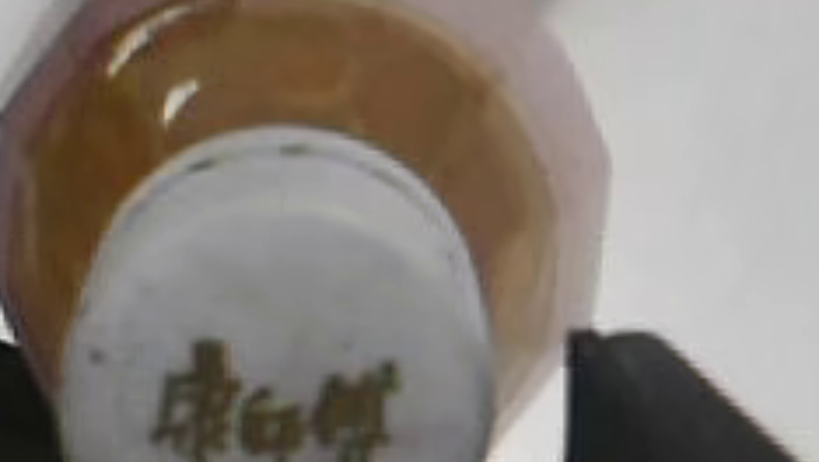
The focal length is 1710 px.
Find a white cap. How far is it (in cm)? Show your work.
Position in the image: (274, 358)
Edges: (61, 369), (491, 369)
Apparent size = 491 − 61 = 430 px
Actual size ≈ 2.6 cm
Depth = focal length × actual size / apparent size = 1710 × 2.6 / 430 = 10.3 cm
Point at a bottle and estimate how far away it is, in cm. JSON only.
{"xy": [299, 176], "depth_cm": 10.9}
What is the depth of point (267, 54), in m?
0.142
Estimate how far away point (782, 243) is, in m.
0.331
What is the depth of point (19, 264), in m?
0.150
